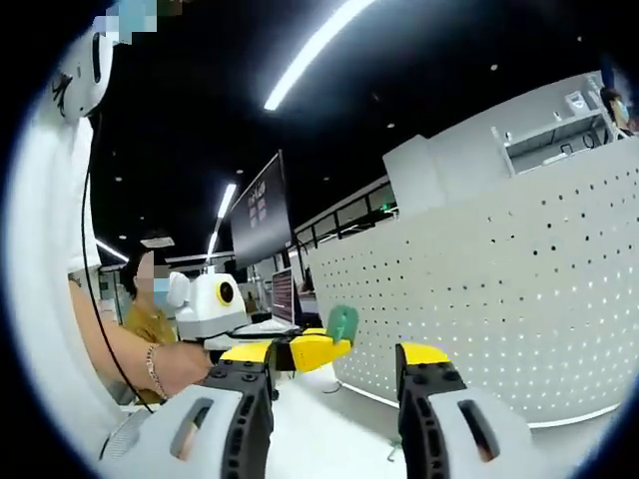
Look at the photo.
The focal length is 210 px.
- What depth would a depth sensor at the camera report for point column 353, row 249?
(A) 0.59 m (B) 0.27 m (C) 0.88 m (D) 0.40 m
- D
- Which one is more distant from the lens: point column 316, row 123 or point column 266, row 294?
(A) point column 266, row 294 (B) point column 316, row 123
- A
- Need depth of point column 291, row 108 from the camera.
(A) 1.92 m (B) 1.20 m (C) 0.75 m (D) 3.07 m
- A
- If you measured from the camera, would point column 300, row 90 or point column 261, row 385 be closer?
(A) point column 300, row 90 (B) point column 261, row 385
- B
